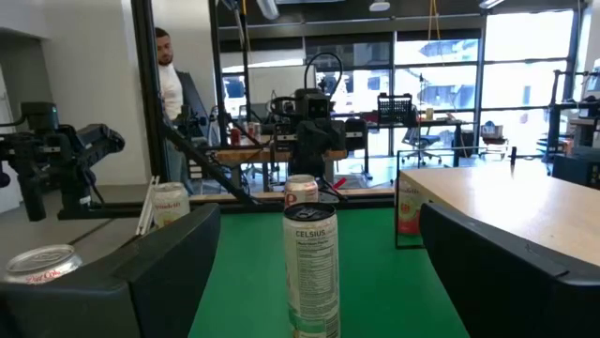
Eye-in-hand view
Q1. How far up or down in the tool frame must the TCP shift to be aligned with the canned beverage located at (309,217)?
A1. 8.4 cm down

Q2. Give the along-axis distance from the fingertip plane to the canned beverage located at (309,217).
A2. 14.9 cm

